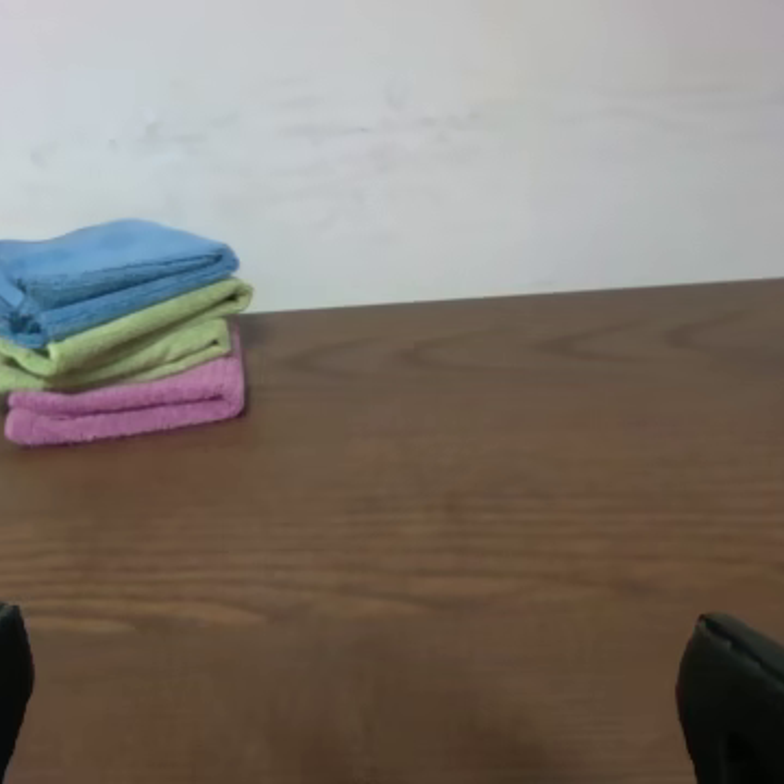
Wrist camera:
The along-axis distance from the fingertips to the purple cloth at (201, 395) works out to 35.3cm.
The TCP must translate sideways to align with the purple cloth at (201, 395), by 9.9cm to the left.
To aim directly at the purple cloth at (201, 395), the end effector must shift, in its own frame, down.
